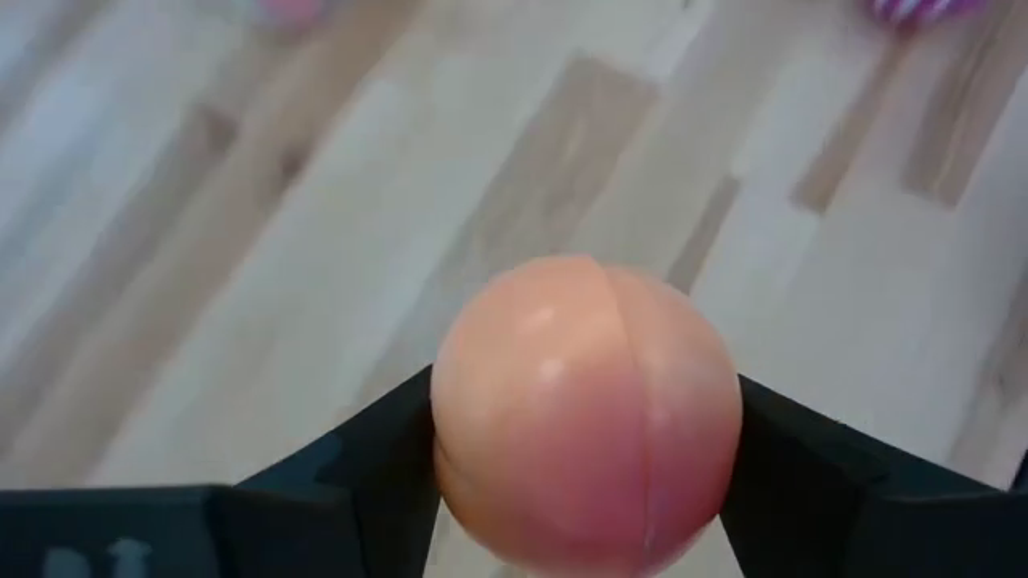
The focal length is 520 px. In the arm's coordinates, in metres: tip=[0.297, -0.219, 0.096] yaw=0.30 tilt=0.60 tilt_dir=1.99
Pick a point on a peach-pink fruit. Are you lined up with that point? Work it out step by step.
Peach-pink fruit: pixel (587, 408)
Where the gripper would land if it went straight down: (567, 385)
Error right in the picture ≈ 0.002 m
Error up in the picture ≈ -0.006 m
Picture right, in the arm's axes = (cos(yaw), sin(yaw)) = (cos(0.30), sin(0.30)) = (0.955, 0.296)
Picture up, in the arm's axes = (-sin(yaw), cos(yaw)) = (-0.296, 0.955)
Move = error right × picture right + error up × picture up = 0.002 × (0.955, 0.296) + (-0.006) × (-0.296, 0.955) = (0.004, -0.005) m
Target = tip + move = (0.297, -0.219) + (0.004, -0.005) = (0.301, -0.224) m
Distance to move = √(0.004² + (-0.005)²) = 0.006 m
Lined up (within 0.02 m)? 0.006 < 0.02, so yes
